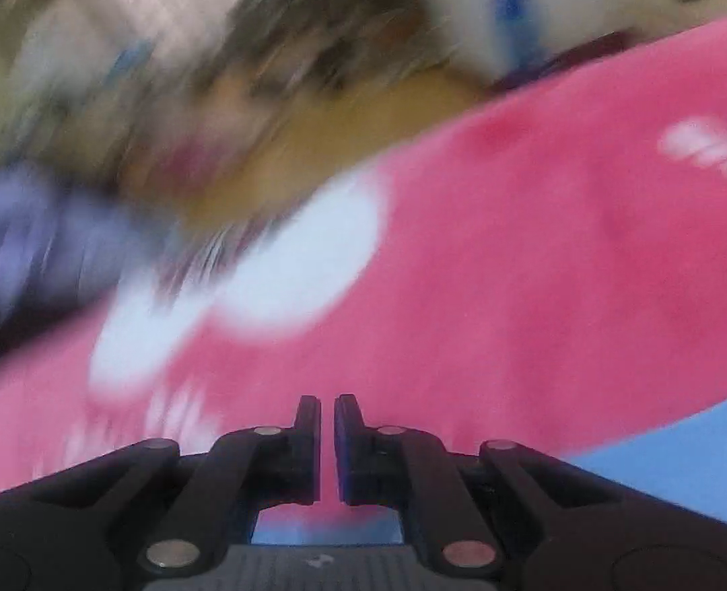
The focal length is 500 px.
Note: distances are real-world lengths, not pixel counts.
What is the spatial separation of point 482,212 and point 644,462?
14.4 cm

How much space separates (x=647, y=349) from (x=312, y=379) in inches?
5.39

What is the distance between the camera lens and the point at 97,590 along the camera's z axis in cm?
4.4

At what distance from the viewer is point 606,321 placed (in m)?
0.176

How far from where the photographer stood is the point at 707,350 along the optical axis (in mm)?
149

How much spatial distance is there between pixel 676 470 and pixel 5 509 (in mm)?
170

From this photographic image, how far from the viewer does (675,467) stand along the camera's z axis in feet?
0.422

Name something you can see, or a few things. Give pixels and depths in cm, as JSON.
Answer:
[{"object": "pink blanket", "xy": [515, 279], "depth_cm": 20.6}]

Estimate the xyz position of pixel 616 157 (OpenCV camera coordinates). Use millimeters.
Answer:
(131, -72, 229)

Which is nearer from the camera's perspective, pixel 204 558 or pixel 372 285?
pixel 204 558

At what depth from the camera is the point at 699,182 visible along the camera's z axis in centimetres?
19.6

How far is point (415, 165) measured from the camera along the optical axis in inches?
11.31

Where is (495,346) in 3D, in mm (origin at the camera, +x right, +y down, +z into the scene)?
(51, 19, 190)

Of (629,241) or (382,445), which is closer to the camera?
(382,445)

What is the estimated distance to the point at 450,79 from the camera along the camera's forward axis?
1.573 meters

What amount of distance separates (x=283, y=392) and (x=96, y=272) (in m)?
0.502

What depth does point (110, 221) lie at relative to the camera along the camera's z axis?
607mm
